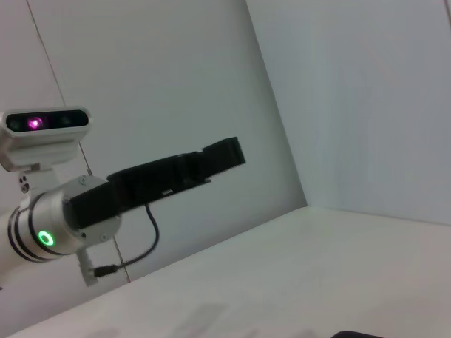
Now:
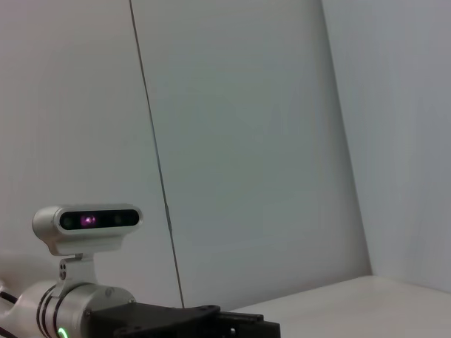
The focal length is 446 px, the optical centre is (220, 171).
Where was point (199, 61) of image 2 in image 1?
[98, 6]
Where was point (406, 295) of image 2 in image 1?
[336, 220]
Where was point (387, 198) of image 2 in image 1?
[311, 129]
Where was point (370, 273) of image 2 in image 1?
[305, 205]
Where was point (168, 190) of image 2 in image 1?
[88, 151]
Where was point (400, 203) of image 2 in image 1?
[323, 132]
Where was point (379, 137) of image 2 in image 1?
[297, 69]
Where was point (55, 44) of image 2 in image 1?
out of view
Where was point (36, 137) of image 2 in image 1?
out of view
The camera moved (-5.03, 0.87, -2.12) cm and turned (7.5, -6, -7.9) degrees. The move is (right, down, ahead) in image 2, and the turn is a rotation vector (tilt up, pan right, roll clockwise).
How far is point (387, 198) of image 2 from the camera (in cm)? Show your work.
In image 1: (311, 129)
Lens distortion: small
Corrected for the turn = (311, 129) rotated by (-7.5, 6, 7.9) degrees = (362, 204)
Disparity in x = 362 − 387 = -25 px
Pixels from centre = 362 − 220 = 142 px
Depth = (focal length × move right − pixels from centre × move ahead) / disparity = (446 × (-5.03) − 142 × (-2.12)) / (-25) = (-2243.38 − (-301.04)) / (-25) = -1942.34 / (-25) = 77.7 cm
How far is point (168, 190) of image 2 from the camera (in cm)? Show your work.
In image 1: (88, 151)
Lens distortion: small
Corrected for the turn = (88, 151) rotated by (-7.5, 6, 7.9) degrees = (137, 195)
Disparity in x = 137 − 168 = -31 px
Pixels from centre = 137 − 220 = -83 px
Depth = (focal length × move right − pixels from centre × move ahead) / disparity = (446 × (-5.03) − (-83) × (-2.12)) / (-31) = (-2243.38 − 175.96) / (-31) = -2419.34 / (-31) = 78.0 cm
